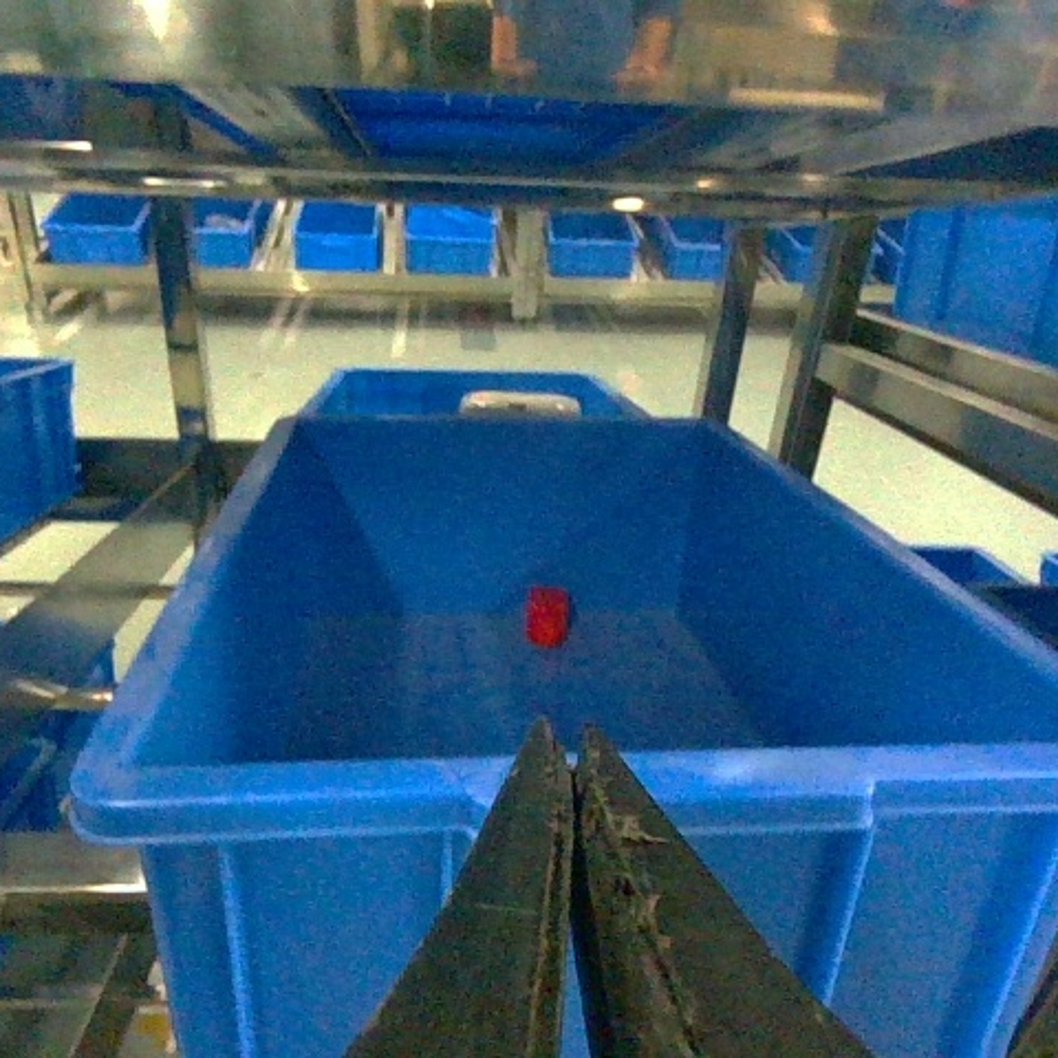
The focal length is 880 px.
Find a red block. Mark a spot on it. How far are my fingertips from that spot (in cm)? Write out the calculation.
Where the fingertips would meet: pixel (556, 748), depth: about 10.1 cm
Red block: pixel (547, 618), depth: about 70.3 cm
Ahead = object depth - fingertip depth = 70.3 - 10.1 = 60.2 cm
Right of the fingertips: about 4.6 cm
Down from the fingertips: about 3.2 cm
Distance = sqrt(ahead^2 + right^2 + down^2) = sqrt(60.2^2 + 4.6^2 + 3.2^2) = 60.5 cm
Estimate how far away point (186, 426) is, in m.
1.12
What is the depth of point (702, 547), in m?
0.72
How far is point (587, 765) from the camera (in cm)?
8.8
